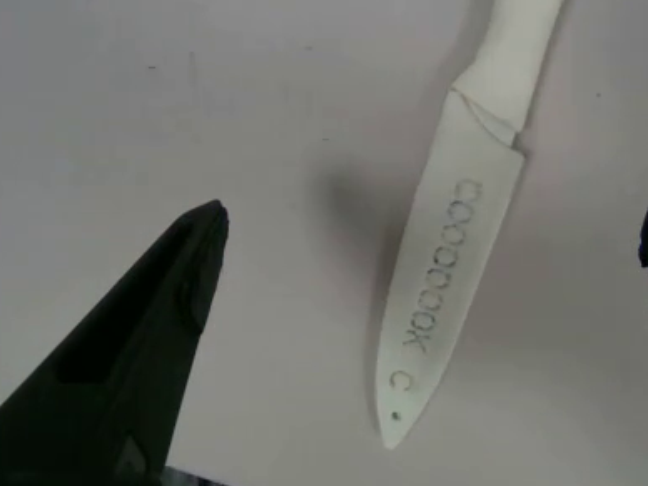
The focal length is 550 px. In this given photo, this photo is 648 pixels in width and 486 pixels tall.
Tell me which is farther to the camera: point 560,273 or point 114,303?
point 560,273

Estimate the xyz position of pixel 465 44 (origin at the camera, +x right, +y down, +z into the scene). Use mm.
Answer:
(39, -56, 149)

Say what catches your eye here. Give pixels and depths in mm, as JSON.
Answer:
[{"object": "smooth white knife", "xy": [456, 241], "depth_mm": 163}]

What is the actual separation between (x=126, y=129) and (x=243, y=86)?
0.04 meters

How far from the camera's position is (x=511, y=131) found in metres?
0.15

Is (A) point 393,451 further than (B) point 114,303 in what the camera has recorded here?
Yes

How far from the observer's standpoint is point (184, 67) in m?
0.16

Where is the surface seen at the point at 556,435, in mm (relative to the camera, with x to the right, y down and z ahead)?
(78, 65, 178)

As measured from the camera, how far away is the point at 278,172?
0.17 meters

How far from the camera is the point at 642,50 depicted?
14.2 cm

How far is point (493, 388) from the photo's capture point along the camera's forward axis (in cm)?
17.6

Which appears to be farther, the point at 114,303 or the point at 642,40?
the point at 642,40

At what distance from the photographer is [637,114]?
146mm

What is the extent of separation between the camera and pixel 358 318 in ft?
0.57

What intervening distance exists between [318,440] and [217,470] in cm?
3.8

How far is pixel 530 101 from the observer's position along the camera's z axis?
148 millimetres

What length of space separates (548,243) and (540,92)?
4.5 centimetres

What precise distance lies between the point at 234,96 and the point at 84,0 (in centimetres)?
4.9
